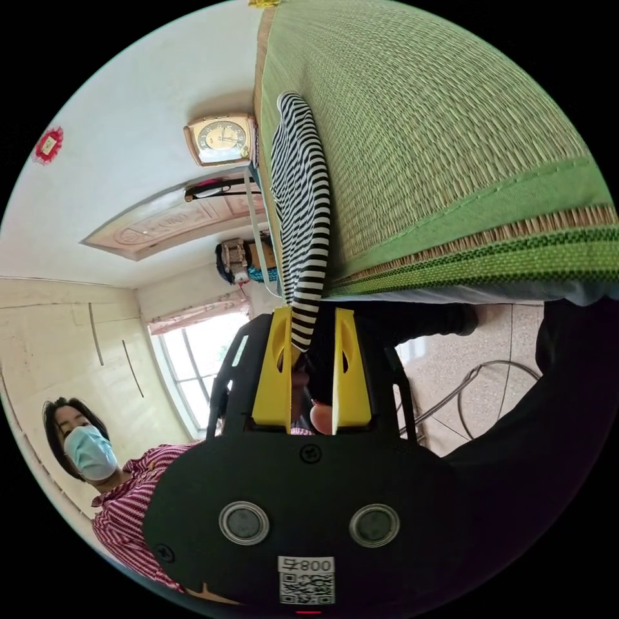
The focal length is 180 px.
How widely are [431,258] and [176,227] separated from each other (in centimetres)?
204.7

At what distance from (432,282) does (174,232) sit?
2.155 metres

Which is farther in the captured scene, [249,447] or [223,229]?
[223,229]

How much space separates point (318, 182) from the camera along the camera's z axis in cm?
12.3

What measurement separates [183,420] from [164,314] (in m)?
2.110

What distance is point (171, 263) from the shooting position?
1978 millimetres

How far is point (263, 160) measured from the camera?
0.577 m

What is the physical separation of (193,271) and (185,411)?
2.749 meters

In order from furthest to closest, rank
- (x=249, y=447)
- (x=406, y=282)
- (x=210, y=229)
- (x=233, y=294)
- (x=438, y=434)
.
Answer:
(x=233, y=294), (x=210, y=229), (x=438, y=434), (x=406, y=282), (x=249, y=447)

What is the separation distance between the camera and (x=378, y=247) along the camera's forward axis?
90 mm

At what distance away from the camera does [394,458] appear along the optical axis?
41mm

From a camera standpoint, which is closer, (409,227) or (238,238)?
(409,227)

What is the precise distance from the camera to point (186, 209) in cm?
112.8

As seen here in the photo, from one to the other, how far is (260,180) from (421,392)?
132.9 centimetres

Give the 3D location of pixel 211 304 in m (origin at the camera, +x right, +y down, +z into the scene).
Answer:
(-1.517, -0.134, 2.468)

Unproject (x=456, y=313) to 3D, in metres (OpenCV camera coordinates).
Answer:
(0.376, 0.000, 0.381)

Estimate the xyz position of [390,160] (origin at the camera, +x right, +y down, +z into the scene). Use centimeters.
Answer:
(3.5, -6.9, 5.9)

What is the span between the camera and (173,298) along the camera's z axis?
2.412 metres

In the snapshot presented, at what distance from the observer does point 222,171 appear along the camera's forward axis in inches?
33.63

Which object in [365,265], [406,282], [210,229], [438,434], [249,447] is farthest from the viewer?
[210,229]

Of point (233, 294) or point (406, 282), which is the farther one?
point (233, 294)

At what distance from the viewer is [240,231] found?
182.5 cm

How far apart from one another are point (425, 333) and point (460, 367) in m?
0.245
